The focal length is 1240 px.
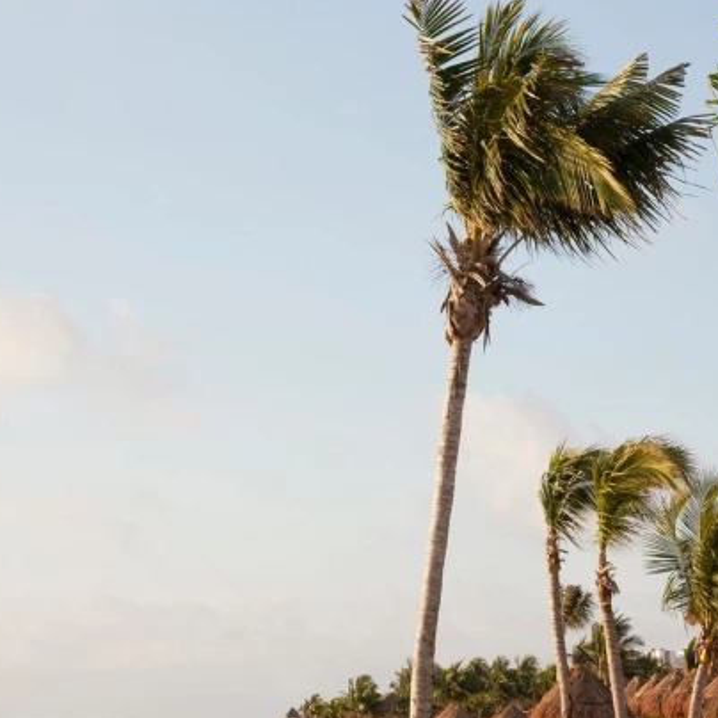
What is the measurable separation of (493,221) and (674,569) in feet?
27.2

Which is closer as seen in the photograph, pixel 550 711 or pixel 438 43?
pixel 438 43

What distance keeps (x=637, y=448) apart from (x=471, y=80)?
6.09 meters

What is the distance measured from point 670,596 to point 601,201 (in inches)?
347

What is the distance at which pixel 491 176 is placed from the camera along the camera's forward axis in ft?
36.4

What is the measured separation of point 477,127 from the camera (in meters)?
11.3

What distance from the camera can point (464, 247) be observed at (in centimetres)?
1187

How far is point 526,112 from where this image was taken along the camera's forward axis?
35.8 feet

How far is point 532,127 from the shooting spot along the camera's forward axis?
36.2 ft

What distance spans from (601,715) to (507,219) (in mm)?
24550

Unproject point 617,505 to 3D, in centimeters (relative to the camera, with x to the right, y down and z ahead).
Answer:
(339, 192, 1598)

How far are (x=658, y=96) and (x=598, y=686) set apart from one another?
26261 millimetres

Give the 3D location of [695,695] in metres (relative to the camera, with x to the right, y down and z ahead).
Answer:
(4.66, 4.66, 16.67)

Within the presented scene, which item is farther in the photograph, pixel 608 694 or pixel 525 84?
pixel 608 694

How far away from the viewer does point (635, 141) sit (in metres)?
11.5

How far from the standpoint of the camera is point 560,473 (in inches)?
680

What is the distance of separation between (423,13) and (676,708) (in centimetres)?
3302

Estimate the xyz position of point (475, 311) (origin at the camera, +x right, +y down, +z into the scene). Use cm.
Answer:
(111, -45, 1179)

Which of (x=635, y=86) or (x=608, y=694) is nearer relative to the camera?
(x=635, y=86)

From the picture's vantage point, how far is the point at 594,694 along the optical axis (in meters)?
33.7

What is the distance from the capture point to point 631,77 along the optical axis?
1131 cm
